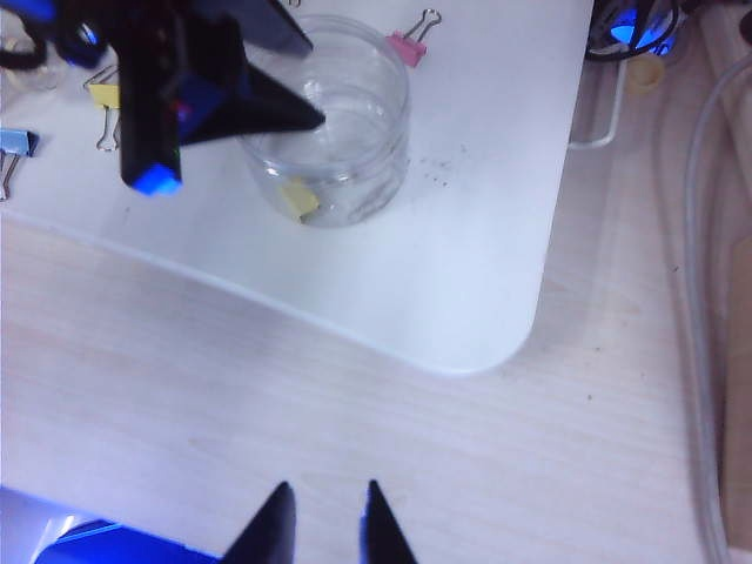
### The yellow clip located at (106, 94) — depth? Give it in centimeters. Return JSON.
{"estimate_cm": 35.1}

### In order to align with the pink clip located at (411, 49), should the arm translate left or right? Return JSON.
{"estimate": "right"}

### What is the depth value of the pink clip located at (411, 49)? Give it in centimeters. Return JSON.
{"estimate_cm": 35.8}

